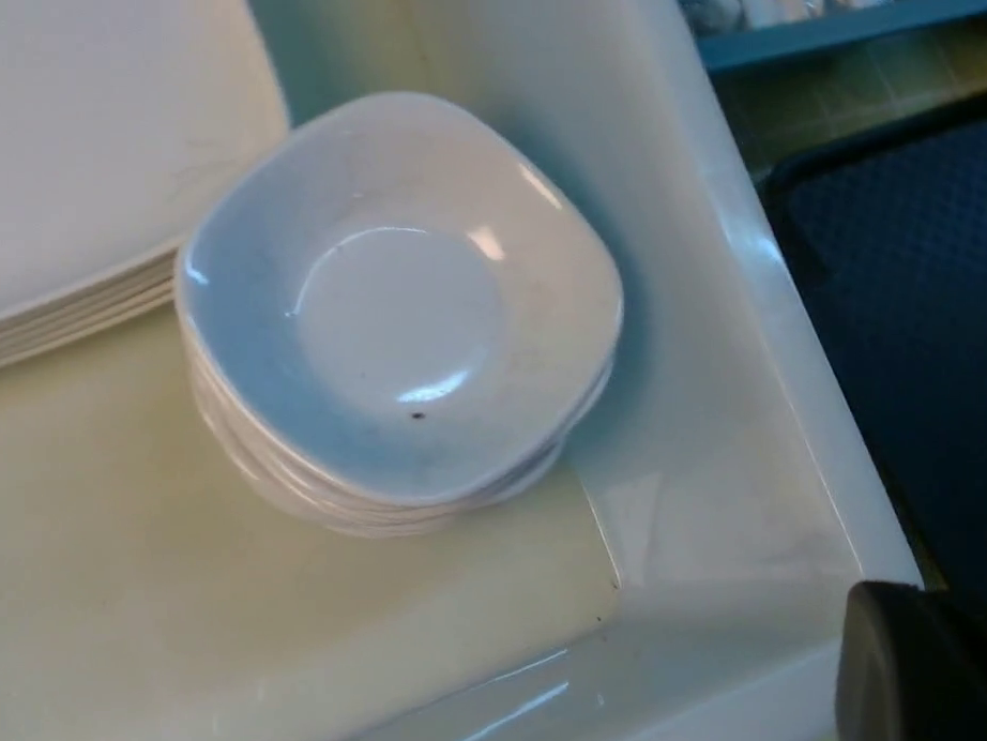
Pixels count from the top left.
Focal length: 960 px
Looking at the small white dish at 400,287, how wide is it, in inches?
Roughly 4.9 in

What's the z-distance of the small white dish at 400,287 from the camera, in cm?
Roughly 32.5 cm

